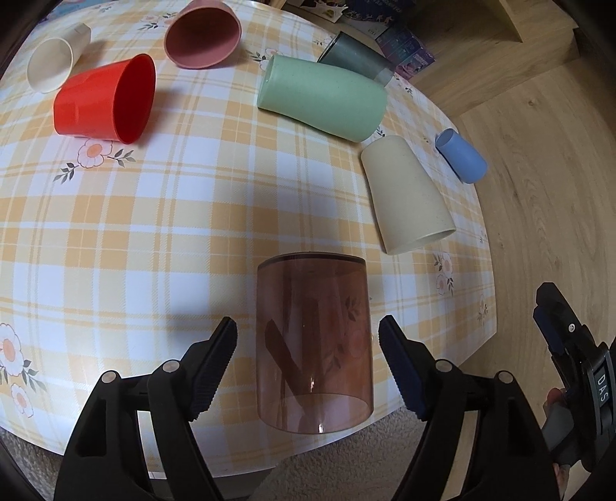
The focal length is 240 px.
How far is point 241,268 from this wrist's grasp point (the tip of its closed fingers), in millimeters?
56

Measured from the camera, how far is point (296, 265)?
11.2cm

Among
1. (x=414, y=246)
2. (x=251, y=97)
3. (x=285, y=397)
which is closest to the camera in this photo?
(x=285, y=397)

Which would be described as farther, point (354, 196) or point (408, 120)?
point (408, 120)

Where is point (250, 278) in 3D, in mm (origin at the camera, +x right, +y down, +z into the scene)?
(-38, 15, 156)

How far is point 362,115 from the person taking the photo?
0.586ft

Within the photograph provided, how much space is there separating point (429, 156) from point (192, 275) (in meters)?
0.396

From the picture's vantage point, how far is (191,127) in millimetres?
151

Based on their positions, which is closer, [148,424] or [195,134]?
[148,424]

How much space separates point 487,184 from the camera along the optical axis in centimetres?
43.9

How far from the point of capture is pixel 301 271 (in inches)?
4.34

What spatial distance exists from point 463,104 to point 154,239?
719 millimetres

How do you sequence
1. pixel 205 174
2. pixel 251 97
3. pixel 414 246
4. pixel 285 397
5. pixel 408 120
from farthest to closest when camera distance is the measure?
pixel 408 120 → pixel 414 246 → pixel 251 97 → pixel 205 174 → pixel 285 397

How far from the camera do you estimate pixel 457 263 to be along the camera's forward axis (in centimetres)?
31.7

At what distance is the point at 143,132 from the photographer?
130mm

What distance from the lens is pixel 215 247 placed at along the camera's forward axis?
0.148 metres

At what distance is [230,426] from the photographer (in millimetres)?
125

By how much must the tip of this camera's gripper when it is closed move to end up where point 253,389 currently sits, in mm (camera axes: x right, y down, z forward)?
(-36, 56, 10)

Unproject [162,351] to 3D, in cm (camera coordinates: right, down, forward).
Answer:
(-8.8, 5.8, 11.7)

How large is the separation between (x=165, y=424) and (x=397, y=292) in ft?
0.741

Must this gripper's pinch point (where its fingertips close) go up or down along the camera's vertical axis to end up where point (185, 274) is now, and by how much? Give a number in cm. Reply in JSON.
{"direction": "up", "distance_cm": 2.3}

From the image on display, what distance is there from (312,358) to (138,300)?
0.354 ft

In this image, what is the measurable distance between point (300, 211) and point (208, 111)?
0.390 feet

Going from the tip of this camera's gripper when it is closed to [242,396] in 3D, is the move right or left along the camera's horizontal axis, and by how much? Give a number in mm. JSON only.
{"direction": "left", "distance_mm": 43}

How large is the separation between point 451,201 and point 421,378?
15.00 inches

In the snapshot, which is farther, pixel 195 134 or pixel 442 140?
pixel 442 140

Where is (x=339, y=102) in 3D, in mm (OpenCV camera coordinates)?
(28, -129, 169)
